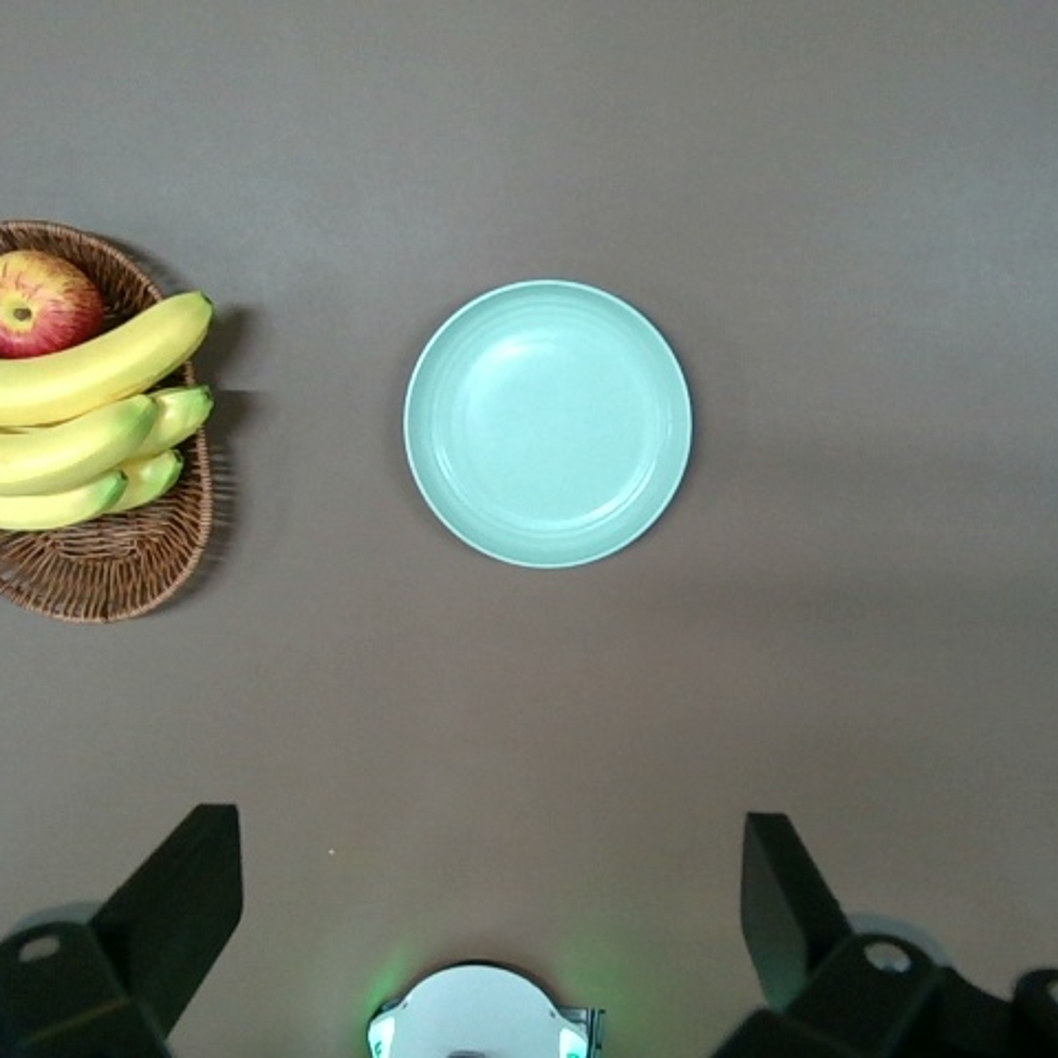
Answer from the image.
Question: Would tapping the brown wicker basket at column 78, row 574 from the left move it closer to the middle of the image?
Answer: yes

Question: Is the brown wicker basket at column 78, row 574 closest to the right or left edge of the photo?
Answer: left

